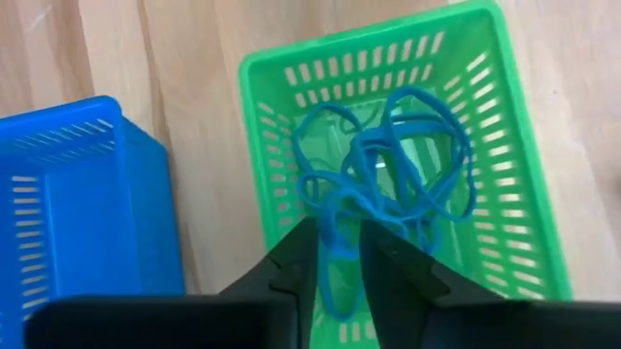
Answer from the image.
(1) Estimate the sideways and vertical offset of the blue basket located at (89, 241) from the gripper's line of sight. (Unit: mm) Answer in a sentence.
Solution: The sideways and vertical offset from the gripper's axis to the blue basket located at (89, 241) is 155 millimeters left and 56 millimeters down.
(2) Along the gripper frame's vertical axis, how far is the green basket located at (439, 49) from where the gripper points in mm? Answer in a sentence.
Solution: In the gripper frame, the vertical correction needed to align with the green basket located at (439, 49) is 59 millimeters up.
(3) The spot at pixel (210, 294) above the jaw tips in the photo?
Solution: No.
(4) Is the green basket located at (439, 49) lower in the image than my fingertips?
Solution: No.
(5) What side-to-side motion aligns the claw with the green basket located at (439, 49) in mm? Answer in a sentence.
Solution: To be in line with the green basket located at (439, 49), the fingertips should slide 50 millimeters right.
